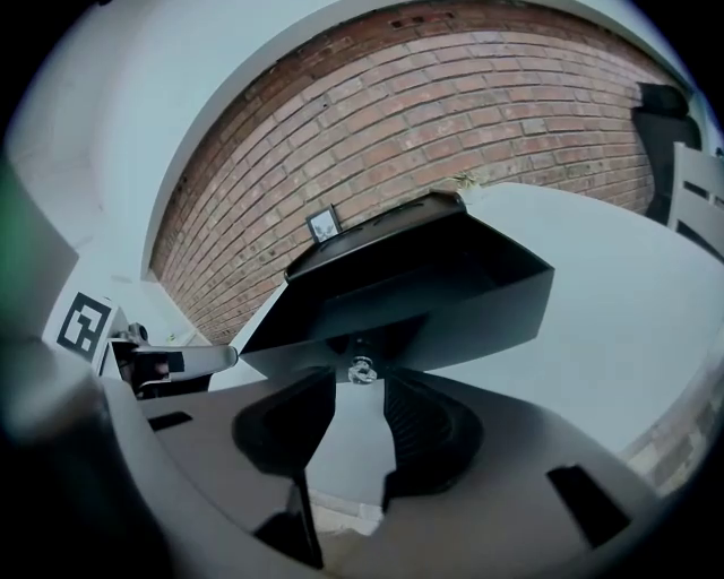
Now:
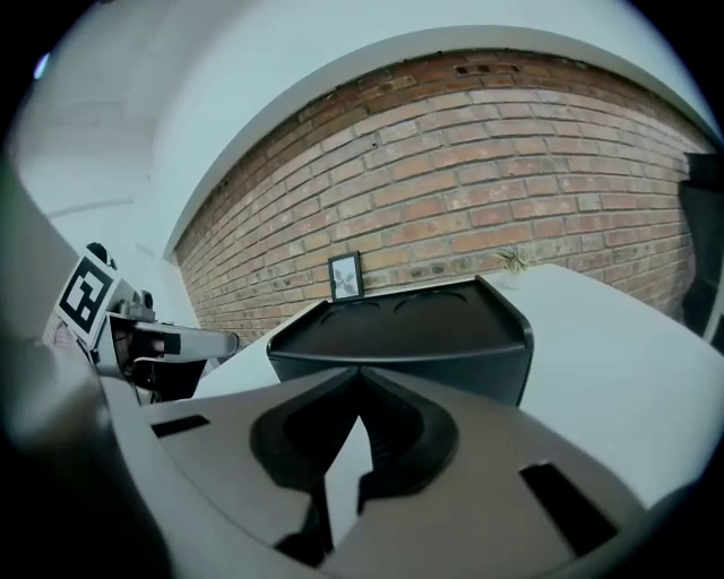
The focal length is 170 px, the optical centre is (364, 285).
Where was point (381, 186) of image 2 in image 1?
[339, 140]
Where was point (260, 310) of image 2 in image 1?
[253, 289]
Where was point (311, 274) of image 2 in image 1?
[293, 237]
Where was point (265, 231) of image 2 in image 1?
[238, 211]
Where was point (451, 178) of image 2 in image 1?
[401, 122]
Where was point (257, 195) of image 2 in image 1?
[221, 179]
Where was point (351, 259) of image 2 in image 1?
[327, 213]
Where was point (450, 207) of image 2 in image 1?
[405, 147]
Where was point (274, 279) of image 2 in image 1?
[259, 254]
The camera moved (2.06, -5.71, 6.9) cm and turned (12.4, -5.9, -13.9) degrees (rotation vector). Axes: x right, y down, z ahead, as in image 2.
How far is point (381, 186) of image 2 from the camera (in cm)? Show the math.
Same point in image 1: (339, 140)
Lens distortion: too large to triangulate
Estimated depth ≈ 44.3 cm
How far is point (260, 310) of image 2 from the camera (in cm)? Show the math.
Same point in image 1: (253, 289)
Lens distortion: too large to triangulate
Estimated depth ≈ 77.7 cm
